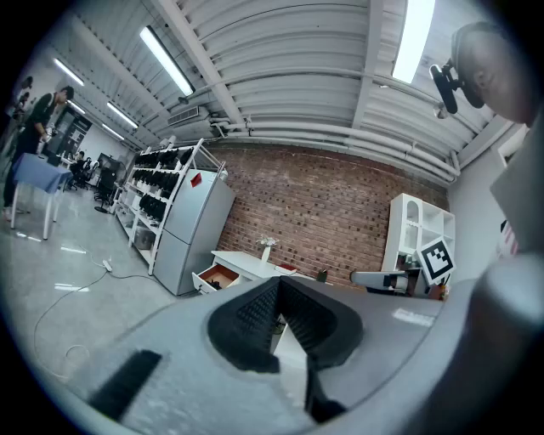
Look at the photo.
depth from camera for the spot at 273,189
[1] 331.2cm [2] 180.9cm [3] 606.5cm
2
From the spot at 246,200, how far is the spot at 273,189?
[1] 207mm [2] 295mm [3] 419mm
3
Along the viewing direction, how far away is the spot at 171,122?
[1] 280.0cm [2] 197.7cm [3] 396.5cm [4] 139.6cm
2
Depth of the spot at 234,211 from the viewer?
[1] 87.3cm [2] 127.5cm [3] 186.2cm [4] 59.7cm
3
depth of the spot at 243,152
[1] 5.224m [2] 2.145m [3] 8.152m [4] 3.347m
2
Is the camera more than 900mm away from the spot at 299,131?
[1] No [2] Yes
2
